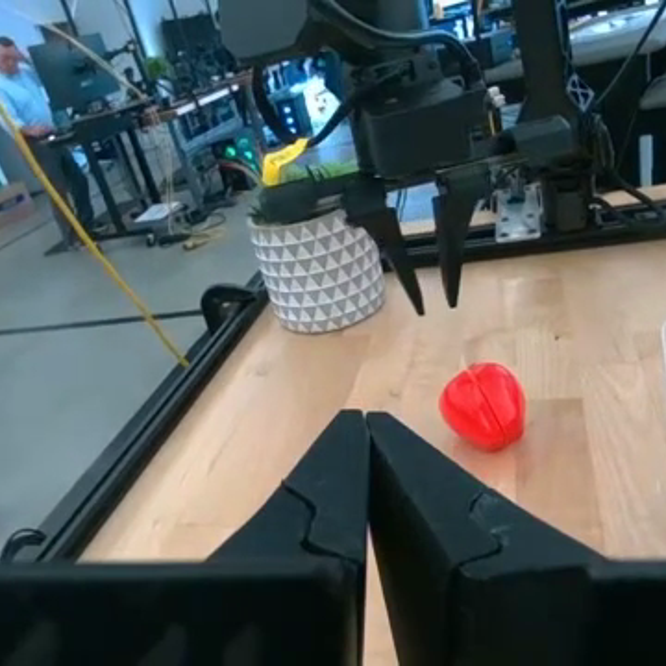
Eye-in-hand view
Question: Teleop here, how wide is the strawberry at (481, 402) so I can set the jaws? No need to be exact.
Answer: Around 59 mm across.

